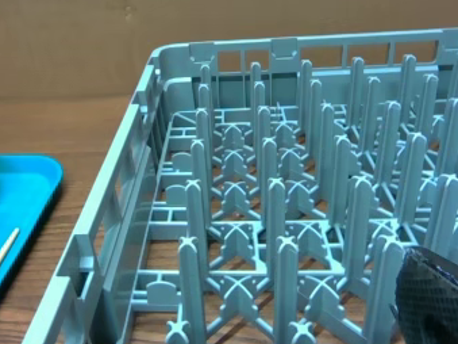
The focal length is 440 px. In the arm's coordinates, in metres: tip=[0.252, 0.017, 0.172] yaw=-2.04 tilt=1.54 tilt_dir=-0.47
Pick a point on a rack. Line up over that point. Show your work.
Rack: at (368, 203)
Going straight down, the gripper lands: below the picture
Offset right in the picture ≈ 0.103 m
Offset up in the picture ≈ 0.146 m
Picture right, in the arm's axes = (cos(yaw), sin(yaw)) = (cos(-2.04), sin(-2.04)) = (-0.452, -0.892)
Picture up, in the arm's axes = (-sin(yaw), cos(yaw)) = (0.892, -0.452)
Move = offset right × picture right + offset up × picture up = 0.103 × (-0.452, -0.892) + 0.146 × (0.892, -0.452) = (0.084, -0.158) m
Goal = tip + move = (0.252, 0.017) + (0.084, -0.158) = (0.336, -0.141) m
Distance to move = √(0.084² + (-0.158)²) = 0.179 m
Lined up already (within 0.02 m)? 0.179 ≥ 0.02, so no
